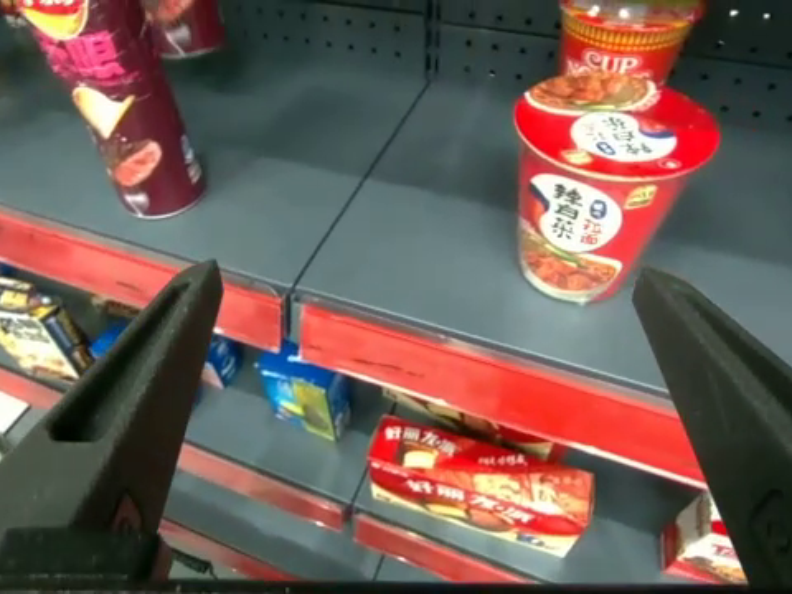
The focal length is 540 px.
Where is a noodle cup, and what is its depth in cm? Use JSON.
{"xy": [611, 159], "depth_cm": 26.3}
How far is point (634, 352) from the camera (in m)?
0.315
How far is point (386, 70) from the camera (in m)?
0.541
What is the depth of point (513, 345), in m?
0.322
